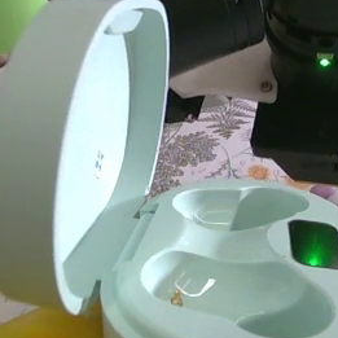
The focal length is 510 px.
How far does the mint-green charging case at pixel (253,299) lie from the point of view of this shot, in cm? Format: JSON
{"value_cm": 7}

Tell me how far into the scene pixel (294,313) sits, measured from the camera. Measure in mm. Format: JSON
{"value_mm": 65}

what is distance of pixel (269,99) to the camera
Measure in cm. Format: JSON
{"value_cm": 24}

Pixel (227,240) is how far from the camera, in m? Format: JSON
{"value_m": 0.08}

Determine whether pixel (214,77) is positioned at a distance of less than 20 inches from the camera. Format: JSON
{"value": true}

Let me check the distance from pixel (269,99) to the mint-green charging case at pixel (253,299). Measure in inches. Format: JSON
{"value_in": 7}

